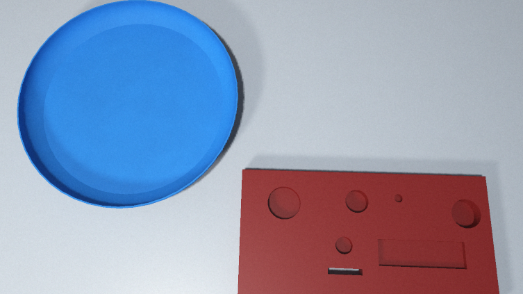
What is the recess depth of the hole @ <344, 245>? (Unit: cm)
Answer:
0.5
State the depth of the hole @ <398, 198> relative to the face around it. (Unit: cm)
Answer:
0.4
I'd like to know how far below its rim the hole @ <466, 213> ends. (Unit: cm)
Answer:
1.0
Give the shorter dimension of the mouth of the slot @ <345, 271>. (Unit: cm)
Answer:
0.4
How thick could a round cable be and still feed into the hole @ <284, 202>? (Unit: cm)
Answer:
2.4
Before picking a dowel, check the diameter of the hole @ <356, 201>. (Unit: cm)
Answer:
1.6
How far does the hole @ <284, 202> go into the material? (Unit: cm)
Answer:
0.5
